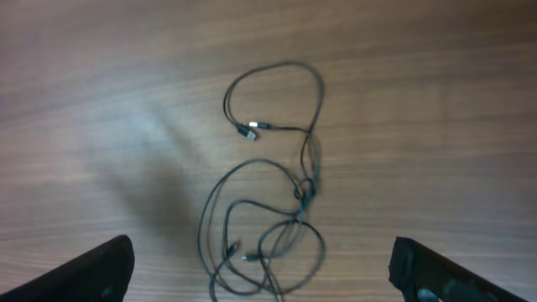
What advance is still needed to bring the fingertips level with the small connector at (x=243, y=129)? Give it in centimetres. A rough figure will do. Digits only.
31
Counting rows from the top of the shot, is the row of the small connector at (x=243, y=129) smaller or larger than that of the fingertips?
smaller
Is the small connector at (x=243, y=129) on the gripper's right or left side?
left
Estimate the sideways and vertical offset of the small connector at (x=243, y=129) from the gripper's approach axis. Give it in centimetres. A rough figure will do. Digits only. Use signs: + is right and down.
-3, 7
